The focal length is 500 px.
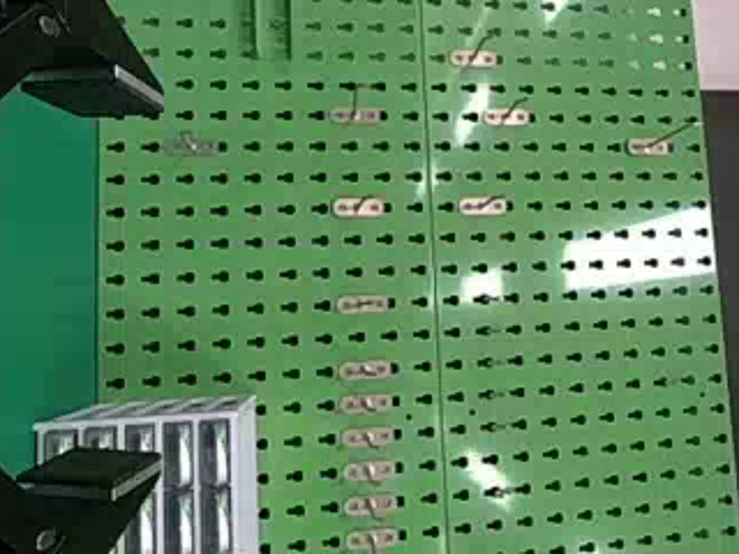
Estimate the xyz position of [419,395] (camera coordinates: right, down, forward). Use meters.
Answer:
(0.077, 0.182, 0.759)

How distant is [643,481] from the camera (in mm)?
783

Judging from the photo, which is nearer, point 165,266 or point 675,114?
point 165,266

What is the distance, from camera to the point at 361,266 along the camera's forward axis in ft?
2.527

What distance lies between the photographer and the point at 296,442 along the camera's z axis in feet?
2.498

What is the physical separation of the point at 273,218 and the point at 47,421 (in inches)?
15.18

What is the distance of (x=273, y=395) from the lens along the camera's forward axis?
74.2cm

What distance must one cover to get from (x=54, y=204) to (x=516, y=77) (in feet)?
2.313

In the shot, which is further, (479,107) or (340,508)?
(479,107)

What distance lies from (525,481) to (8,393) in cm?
68.7

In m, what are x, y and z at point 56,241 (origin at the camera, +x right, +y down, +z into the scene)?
(-0.386, -0.044, 0.631)

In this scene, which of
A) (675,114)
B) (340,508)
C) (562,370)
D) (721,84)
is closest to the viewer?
(340,508)

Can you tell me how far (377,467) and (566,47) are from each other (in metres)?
0.759

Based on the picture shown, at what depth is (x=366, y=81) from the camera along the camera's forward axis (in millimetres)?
799

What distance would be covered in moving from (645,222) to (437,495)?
0.561 metres

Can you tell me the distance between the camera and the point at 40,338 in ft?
1.926

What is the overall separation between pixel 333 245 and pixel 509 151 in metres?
0.327

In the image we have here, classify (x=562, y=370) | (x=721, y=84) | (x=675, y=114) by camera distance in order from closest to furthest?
(x=562, y=370)
(x=675, y=114)
(x=721, y=84)

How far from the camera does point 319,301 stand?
76.0 centimetres

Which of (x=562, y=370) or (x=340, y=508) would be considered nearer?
(x=340, y=508)

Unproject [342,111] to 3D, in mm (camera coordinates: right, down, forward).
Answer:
(-41, -261, 792)

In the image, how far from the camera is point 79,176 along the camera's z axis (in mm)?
693

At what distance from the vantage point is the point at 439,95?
0.807 m
